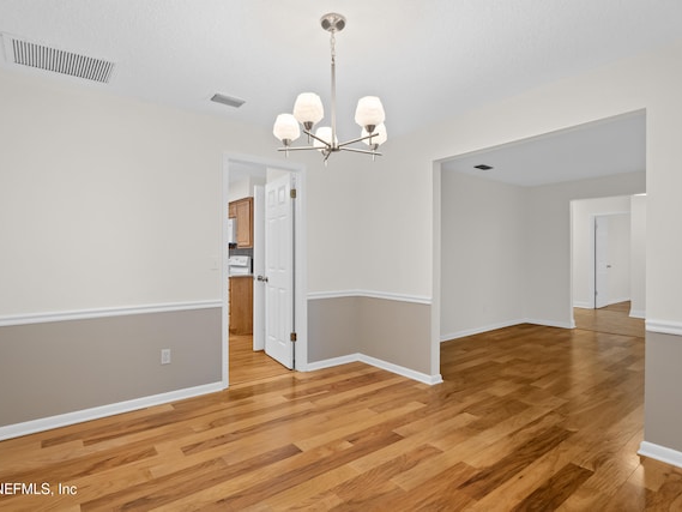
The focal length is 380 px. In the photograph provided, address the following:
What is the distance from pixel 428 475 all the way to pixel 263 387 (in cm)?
187

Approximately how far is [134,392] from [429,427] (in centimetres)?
237

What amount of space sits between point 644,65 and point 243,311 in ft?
17.5

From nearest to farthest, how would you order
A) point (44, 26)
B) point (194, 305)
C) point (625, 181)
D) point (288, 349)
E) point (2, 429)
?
point (44, 26)
point (2, 429)
point (194, 305)
point (288, 349)
point (625, 181)

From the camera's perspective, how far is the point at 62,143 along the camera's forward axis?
2.76m

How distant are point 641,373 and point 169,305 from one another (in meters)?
4.78

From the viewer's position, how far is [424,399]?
3.32 meters

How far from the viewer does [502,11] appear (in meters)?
2.02

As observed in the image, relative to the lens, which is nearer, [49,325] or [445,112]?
[49,325]

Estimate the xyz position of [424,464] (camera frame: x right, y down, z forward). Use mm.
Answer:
(507, 1267, 2300)

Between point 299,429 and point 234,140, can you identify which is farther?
point 234,140

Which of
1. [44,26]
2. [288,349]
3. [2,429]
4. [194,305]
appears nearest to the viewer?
[44,26]

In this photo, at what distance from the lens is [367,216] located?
446cm

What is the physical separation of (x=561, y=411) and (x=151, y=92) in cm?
417

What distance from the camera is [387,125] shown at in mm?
3766

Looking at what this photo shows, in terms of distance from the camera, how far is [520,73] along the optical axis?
2.73 m

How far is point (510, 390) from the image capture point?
3561 millimetres

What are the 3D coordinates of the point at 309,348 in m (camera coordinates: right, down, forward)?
(-0.35, 1.02, 4.14)

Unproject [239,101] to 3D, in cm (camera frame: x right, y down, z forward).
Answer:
(-86, -130, 314)

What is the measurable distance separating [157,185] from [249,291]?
9.71 feet

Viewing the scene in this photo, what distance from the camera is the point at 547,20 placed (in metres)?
2.12

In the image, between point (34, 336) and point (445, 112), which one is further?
point (445, 112)

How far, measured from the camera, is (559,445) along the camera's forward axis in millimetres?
2545
